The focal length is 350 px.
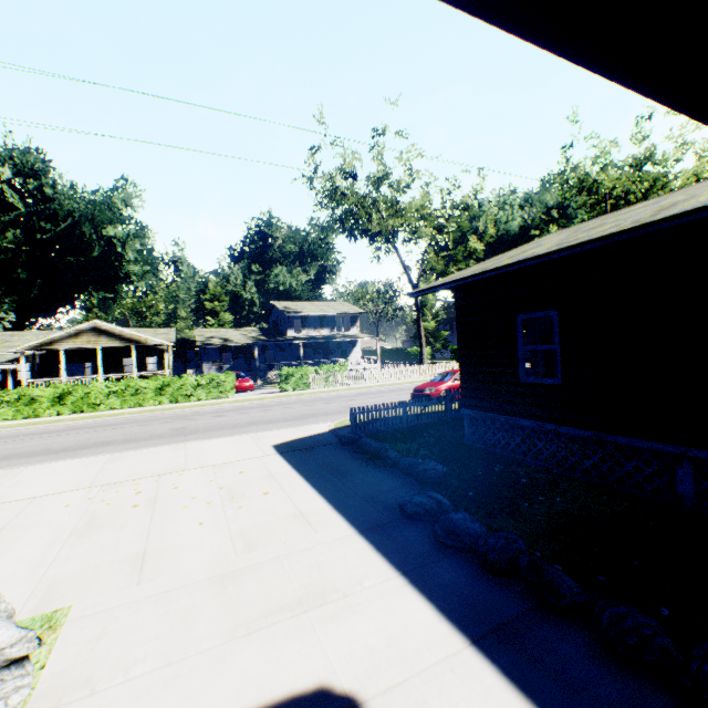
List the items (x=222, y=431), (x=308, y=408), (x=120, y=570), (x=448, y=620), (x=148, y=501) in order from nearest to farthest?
(x=448, y=620) → (x=120, y=570) → (x=148, y=501) → (x=222, y=431) → (x=308, y=408)

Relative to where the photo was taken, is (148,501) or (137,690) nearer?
(137,690)

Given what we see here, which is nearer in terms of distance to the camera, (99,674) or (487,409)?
(99,674)

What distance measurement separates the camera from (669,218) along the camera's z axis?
15.4ft

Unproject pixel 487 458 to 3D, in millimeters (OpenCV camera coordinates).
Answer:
(3313, 2598, 8797)

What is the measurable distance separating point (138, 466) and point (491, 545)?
952cm

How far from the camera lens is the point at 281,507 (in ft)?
22.4

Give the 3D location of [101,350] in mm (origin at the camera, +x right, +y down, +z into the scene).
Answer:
(-23765, -364, 33281)

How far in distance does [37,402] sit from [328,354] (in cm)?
3056

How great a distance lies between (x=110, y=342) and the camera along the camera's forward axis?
30375 millimetres

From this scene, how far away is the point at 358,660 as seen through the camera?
11.0 ft

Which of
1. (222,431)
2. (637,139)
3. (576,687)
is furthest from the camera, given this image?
(637,139)

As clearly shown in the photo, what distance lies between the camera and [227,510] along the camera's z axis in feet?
22.4

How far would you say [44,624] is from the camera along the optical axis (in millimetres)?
4082

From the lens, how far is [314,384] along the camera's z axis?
27828 mm

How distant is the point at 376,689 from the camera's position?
3062mm

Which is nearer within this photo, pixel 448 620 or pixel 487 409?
pixel 448 620

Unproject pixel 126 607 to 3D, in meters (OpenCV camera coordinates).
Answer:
(-2.74, 3.06, 4.27)

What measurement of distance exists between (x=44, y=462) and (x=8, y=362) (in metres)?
24.6

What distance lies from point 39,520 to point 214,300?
53.1 metres

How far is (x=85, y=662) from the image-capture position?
3521 mm

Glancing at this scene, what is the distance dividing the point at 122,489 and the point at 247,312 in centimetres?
5584

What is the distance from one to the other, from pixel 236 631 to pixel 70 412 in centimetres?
2314
